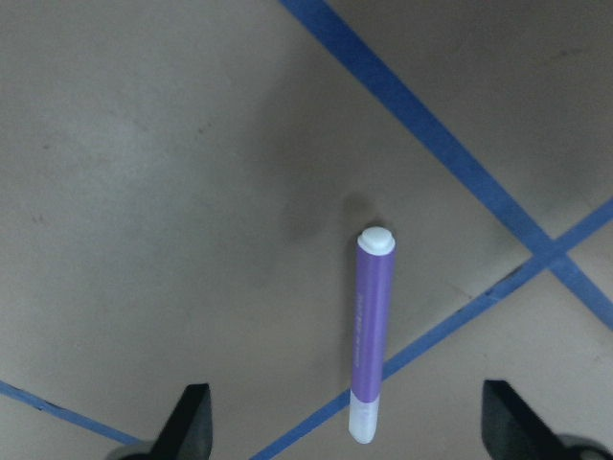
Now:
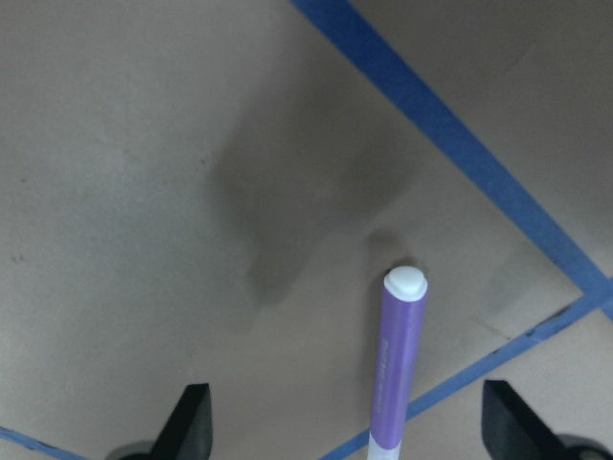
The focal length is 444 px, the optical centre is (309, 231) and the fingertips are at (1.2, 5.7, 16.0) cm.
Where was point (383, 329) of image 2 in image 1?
[358, 284]
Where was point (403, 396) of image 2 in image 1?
[378, 350]
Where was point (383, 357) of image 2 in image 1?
[359, 311]
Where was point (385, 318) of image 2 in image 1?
[359, 273]
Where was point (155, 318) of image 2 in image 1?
[158, 277]
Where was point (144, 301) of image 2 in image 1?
[148, 260]
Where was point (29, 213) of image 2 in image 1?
[49, 176]
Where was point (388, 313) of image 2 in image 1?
[361, 269]
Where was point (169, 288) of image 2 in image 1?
[170, 248]
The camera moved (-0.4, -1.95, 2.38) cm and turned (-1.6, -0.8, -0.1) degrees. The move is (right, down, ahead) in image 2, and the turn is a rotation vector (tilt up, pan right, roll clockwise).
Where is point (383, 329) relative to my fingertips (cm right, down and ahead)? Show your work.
Match in image 1: (358, 284)
Lens distortion: small
With the camera's turn undone = (358, 284) rotated by (1.6, 0.8, 0.1) degrees = (364, 272)
Shift in y = 272 - 329 = -57 px
Pixels from centre = 272 - 231 = 41 px
Depth = (focal length * move down - pixels from centre * move ahead) / shift = (444 * (-1.95) - 41 * 2.38) / (-57) = (-865.8 - 97.58) / (-57) = -963.38 / (-57) = 16.9 cm
Right of the camera = (x - centre x) * depth / focal length = (383 - 309) * 16.9 / 444 = 2.8 cm
Down from the camera = (y - centre y) * depth / focal length = (329 - 231) * 16.9 / 444 = 3.7 cm
From the fingertips = (right, down, depth) - fingertips = (2.8, 3.7, 16.9) - (1.2, 5.7, 16.0) = (1.6, -2.0, 0.9) cm
Between the fingers? no
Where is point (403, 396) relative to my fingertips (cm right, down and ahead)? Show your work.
Match in image 1: (378, 350)
Lens distortion: small
With the camera's turn undone = (378, 350) rotated by (1.6, 0.8, 0.1) degrees = (384, 337)
Shift in y = 337 - 396 = -59 px
Pixels from centre = 337 - 231 = 106 px
Depth = (focal length * move down - pixels from centre * move ahead) / shift = (444 * (-1.95) - 106 * 2.38) / (-59) = (-865.8 - 252.28) / (-59) = -1118.08 / (-59) = 19.0 cm
Right of the camera = (x - centre x) * depth / focal length = (403 - 309) * 19.0 / 444 = 4.0 cm
Down from the camera = (y - centre y) * depth / focal length = (396 - 231) * 19.0 / 444 = 7.1 cm
From the fingertips = (right, down, depth) - fingertips = (4.0, 7.1, 19.0) - (1.2, 5.7, 16.0) = (2.8, 1.4, 3.0) cm
Between the fingers? no
